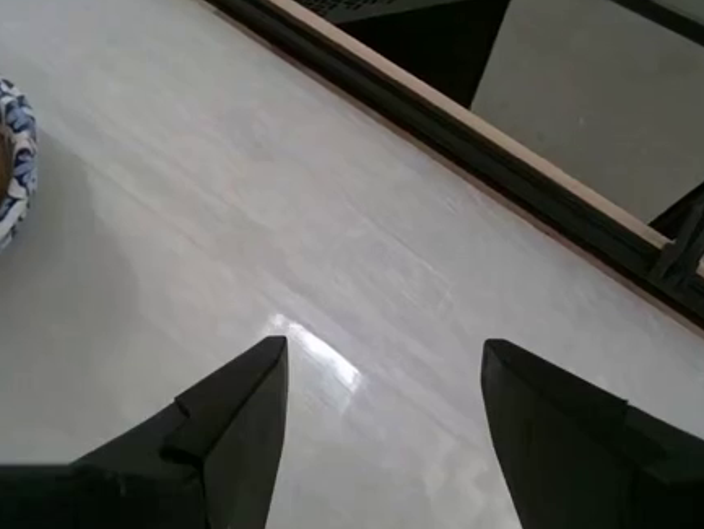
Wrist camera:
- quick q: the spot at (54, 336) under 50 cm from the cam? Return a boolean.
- true
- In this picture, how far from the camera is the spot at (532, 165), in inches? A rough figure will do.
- I'd estimate 15 in.
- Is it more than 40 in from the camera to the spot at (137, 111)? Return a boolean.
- false
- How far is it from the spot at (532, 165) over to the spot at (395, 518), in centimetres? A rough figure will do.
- It comes to 25 cm.
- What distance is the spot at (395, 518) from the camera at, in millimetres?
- 304 mm or so.
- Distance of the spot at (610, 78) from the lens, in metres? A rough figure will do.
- I'd say 1.51 m.
